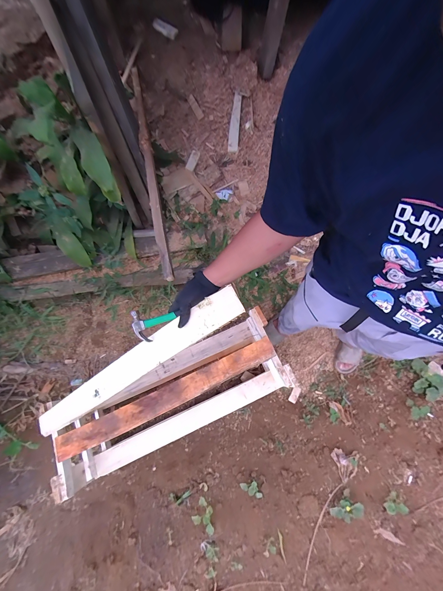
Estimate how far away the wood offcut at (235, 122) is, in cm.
115.0
